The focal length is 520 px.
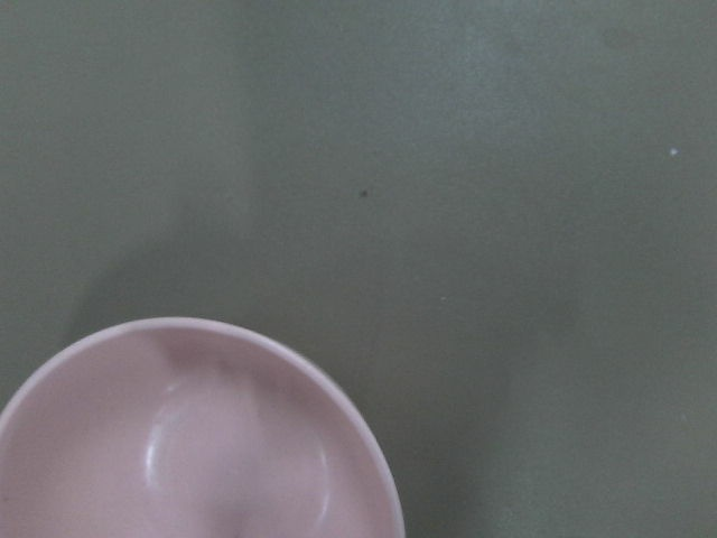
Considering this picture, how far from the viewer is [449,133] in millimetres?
202

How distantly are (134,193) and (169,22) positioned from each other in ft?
0.23

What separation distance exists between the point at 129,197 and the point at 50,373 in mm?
78

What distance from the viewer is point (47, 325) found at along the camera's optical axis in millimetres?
218

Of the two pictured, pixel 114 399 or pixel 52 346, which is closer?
pixel 114 399

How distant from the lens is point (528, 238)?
200 millimetres

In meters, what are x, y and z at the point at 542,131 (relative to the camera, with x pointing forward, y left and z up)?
(0.199, -0.070, 0.052)

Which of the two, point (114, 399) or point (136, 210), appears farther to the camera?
point (136, 210)

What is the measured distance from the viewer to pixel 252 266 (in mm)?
210

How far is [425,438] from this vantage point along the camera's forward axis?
0.20 m

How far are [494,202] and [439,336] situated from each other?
0.06 m

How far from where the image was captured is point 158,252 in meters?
0.21

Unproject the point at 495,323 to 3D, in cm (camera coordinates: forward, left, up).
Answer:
(20.2, -5.3, -2.2)

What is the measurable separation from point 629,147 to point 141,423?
0.698 ft

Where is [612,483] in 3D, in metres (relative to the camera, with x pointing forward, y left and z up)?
(0.199, -0.097, -0.083)

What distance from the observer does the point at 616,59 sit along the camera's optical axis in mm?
196

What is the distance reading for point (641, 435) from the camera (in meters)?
0.20

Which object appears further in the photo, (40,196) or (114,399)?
(40,196)

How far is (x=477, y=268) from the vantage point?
0.20 m

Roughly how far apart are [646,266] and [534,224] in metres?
0.04

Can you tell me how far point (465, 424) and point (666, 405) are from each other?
7.6cm
